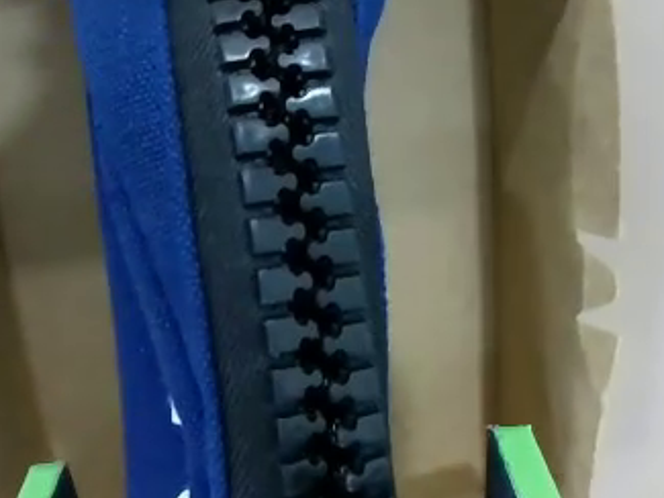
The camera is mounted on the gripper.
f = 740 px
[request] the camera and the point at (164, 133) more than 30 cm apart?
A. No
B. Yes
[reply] A. No
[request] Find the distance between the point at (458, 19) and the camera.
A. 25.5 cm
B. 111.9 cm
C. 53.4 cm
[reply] A. 25.5 cm
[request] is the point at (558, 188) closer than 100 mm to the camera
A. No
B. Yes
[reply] A. No
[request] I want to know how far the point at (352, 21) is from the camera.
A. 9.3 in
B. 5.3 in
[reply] B. 5.3 in
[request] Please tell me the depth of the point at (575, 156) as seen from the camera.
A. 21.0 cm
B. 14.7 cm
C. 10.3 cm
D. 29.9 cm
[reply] A. 21.0 cm
